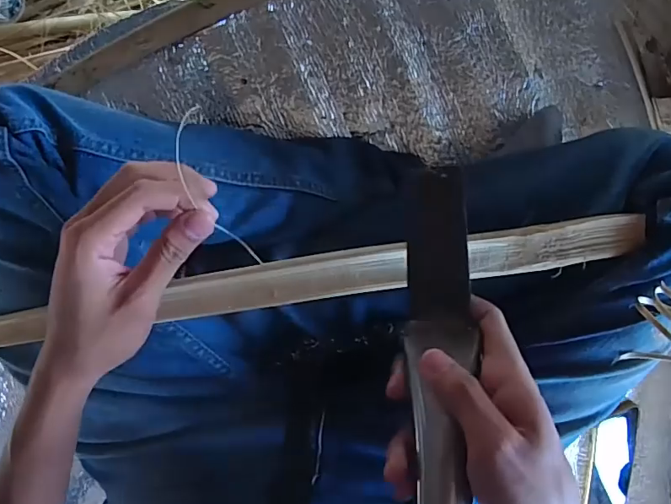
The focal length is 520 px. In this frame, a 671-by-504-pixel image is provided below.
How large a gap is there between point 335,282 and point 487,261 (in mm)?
92

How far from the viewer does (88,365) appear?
24.9cm

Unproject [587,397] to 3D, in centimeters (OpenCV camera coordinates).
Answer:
(18.2, 9.3, 32.6)

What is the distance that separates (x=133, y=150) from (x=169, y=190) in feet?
0.348

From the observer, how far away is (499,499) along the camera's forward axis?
8.28 inches

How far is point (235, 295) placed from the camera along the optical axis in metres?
0.299

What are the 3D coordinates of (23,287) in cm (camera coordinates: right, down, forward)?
(-20.9, 1.9, 30.4)

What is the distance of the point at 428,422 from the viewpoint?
0.833 ft

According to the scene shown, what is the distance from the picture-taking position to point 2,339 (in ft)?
1.024

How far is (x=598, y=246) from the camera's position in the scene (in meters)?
0.294

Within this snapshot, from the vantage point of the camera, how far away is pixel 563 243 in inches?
11.59

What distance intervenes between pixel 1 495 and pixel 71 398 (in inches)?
3.63

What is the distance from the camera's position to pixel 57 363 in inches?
9.67

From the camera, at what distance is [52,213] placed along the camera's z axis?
298 mm

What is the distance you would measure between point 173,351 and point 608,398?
0.316 meters

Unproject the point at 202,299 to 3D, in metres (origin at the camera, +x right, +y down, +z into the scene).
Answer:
(-0.078, 0.027, 0.296)
